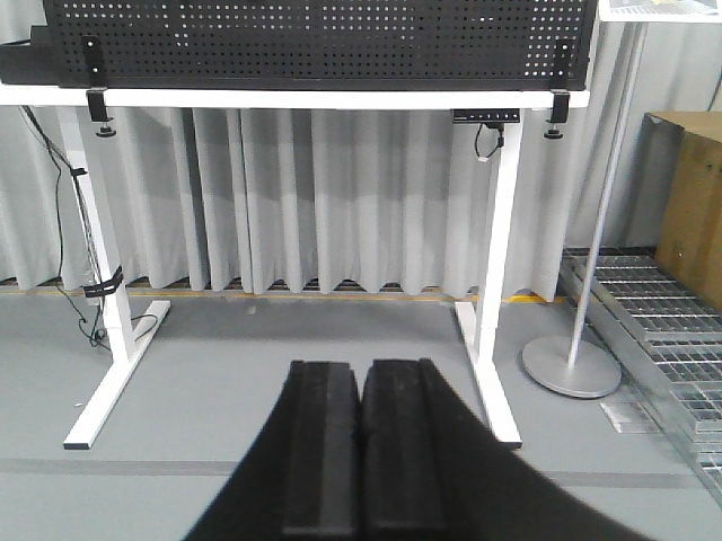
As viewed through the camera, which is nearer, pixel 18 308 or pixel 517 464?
pixel 517 464

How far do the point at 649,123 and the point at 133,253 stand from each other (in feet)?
6.185

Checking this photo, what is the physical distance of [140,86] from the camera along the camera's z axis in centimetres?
106.8

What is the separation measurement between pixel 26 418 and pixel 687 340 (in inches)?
68.94

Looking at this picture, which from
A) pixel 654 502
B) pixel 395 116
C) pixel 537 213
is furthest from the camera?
pixel 537 213

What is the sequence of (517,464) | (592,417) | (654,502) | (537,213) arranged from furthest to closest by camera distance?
(537,213), (592,417), (654,502), (517,464)

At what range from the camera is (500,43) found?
1047 mm

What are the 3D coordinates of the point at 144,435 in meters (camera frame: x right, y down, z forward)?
(-0.543, 0.457, 1.421)

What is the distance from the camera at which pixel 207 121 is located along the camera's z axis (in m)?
1.780

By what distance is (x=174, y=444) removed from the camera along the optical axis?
1392mm

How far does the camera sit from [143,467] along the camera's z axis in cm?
132.8

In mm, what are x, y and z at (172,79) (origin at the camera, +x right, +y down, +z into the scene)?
(-356, -331, 1062)

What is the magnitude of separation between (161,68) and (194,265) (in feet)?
3.388

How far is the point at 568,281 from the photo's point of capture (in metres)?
2.019

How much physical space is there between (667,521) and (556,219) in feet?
3.187

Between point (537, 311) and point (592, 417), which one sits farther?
point (537, 311)

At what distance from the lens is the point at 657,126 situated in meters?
1.958

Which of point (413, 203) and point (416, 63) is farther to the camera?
point (413, 203)

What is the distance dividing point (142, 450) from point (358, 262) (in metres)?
0.948

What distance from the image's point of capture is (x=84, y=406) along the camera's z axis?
4.978 feet

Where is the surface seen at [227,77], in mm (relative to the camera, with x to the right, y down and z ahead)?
(-252, -336, 1061)

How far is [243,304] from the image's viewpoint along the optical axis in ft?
6.601

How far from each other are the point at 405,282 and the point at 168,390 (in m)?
0.879
